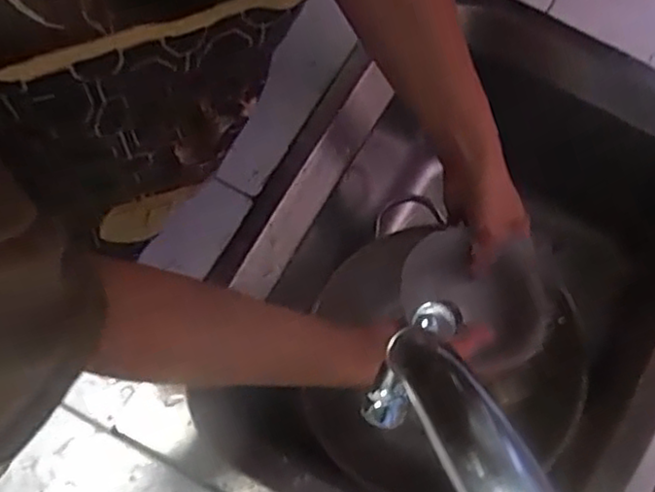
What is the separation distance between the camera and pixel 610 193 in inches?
28.47

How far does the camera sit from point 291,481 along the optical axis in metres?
0.507

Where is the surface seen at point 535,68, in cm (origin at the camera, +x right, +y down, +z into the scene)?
(19.2, -15.6, 61.2)

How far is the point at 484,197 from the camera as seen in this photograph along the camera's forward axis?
540mm

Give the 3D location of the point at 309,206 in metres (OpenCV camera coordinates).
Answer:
(-0.012, -0.030, 0.607)

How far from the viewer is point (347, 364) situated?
493mm

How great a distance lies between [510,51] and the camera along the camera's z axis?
616 millimetres

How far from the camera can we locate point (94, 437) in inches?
21.11

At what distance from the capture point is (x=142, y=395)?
0.537 meters

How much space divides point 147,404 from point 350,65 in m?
0.333

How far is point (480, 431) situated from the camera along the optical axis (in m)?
0.190

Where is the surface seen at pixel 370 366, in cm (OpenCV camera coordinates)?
(3.5, 9.4, 50.0)

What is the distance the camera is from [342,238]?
73.7cm

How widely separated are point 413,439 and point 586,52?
42.0 cm
